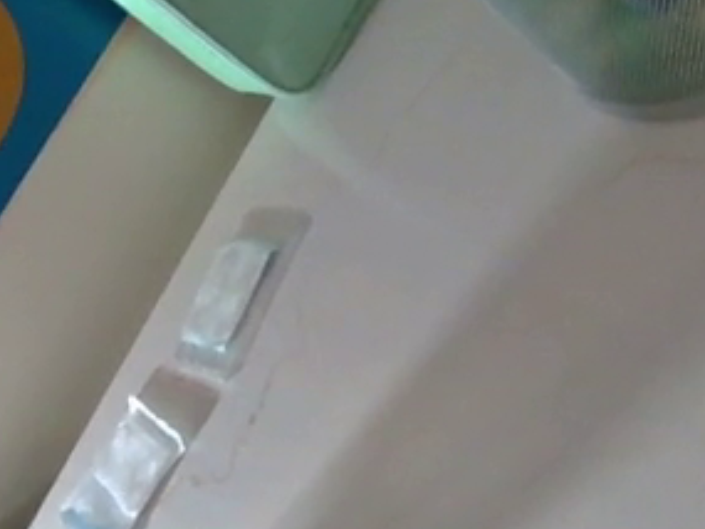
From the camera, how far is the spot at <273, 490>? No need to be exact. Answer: 59 centimeters.
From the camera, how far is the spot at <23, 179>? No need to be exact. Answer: 79 centimeters.
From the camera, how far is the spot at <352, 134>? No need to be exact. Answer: 73 centimeters.
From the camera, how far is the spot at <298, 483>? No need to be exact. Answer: 58 centimeters.
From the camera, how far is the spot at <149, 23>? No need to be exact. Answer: 74 centimeters.
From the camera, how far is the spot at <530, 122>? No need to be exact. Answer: 59 centimeters.
